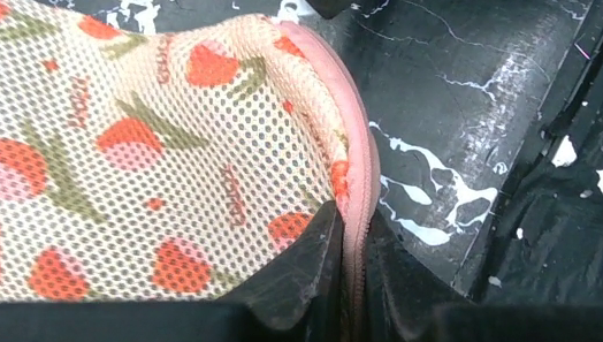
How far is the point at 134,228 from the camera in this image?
0.19 m

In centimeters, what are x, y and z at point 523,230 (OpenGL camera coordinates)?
(10.9, -3.0, -23.5)

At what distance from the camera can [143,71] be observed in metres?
0.19

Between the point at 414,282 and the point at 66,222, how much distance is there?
0.15m

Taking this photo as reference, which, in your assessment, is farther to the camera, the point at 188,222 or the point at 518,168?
the point at 518,168

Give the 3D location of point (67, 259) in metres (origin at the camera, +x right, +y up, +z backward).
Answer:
(-0.082, -0.031, -0.186)

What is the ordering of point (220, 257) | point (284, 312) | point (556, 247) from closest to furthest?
point (284, 312), point (220, 257), point (556, 247)

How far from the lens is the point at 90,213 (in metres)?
0.19

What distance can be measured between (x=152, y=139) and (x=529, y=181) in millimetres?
173

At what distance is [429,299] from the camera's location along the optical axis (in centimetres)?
7.7

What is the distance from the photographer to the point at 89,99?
0.662 ft

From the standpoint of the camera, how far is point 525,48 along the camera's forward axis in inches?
9.08

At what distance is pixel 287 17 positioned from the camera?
242 mm

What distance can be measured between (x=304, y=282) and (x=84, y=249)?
0.13 meters

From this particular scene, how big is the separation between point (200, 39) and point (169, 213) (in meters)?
0.06

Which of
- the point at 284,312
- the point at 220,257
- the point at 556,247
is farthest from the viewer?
the point at 556,247

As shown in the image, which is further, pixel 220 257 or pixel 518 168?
pixel 518 168

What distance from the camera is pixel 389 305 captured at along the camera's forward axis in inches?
2.98

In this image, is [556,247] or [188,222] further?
[556,247]

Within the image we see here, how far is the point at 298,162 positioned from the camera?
16.2 cm

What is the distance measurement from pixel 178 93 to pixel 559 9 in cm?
18.4

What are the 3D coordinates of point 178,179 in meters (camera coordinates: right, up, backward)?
(-0.043, -0.003, -0.185)

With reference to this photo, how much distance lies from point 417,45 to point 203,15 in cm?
10.5
